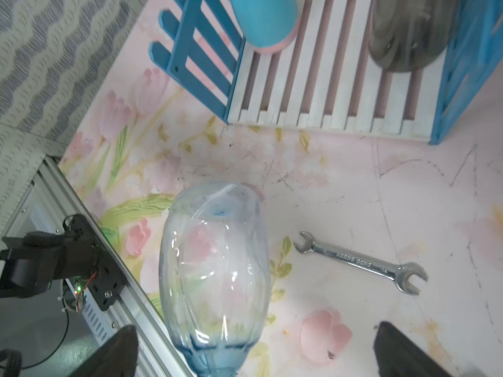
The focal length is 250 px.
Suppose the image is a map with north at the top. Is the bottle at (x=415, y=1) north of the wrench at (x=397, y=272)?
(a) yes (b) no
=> a
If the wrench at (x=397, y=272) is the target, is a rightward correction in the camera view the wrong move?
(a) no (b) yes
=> a
